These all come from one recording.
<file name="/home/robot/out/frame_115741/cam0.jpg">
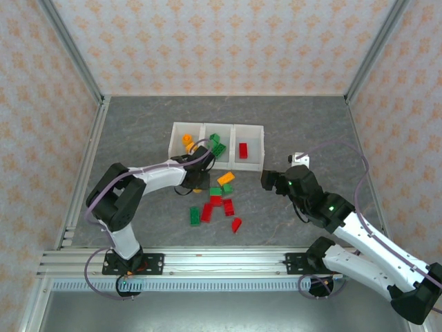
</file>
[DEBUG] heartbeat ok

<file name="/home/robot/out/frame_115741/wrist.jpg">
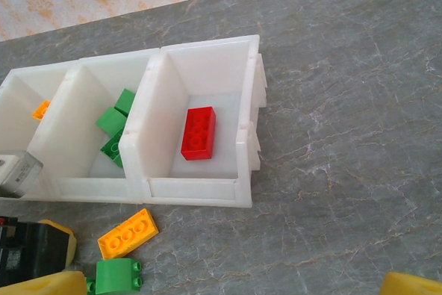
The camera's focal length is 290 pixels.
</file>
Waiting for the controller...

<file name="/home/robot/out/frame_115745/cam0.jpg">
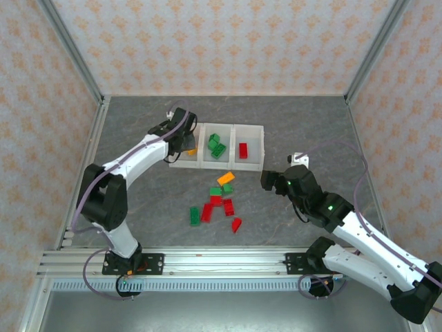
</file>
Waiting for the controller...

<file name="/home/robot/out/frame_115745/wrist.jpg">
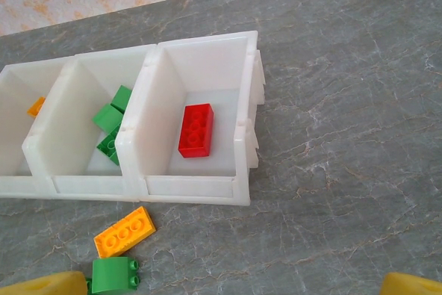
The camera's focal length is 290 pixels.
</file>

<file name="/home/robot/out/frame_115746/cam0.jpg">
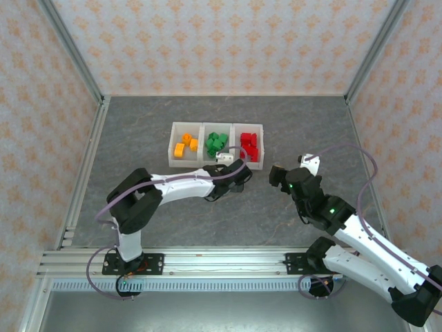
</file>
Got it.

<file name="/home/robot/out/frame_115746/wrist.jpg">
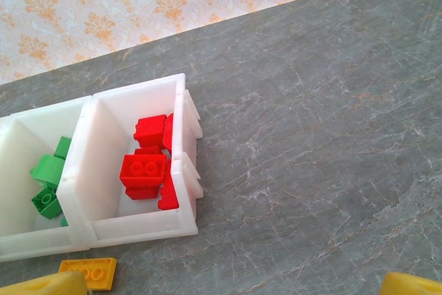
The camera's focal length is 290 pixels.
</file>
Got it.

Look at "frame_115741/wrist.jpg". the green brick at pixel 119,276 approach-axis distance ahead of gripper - 14.6 centimetres
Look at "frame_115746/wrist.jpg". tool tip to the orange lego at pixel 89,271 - 27.2 centimetres
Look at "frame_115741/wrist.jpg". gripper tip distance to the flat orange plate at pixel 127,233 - 25.7 centimetres
